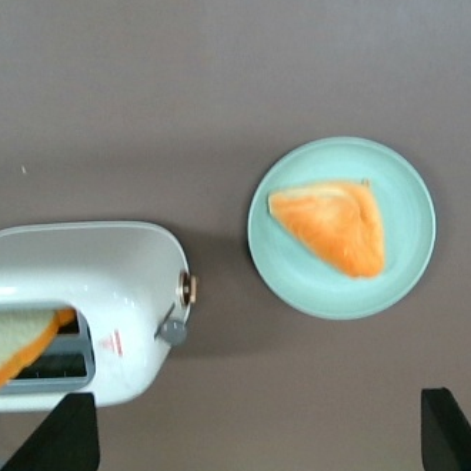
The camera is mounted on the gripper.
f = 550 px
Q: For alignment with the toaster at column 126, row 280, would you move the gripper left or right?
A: left
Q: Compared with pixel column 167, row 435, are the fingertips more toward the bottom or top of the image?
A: top
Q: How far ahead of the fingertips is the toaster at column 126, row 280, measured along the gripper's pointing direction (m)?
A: 0.32
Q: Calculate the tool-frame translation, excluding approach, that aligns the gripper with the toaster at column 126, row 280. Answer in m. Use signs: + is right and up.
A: (-0.14, -0.06)
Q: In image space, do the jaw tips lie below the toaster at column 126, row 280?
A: yes
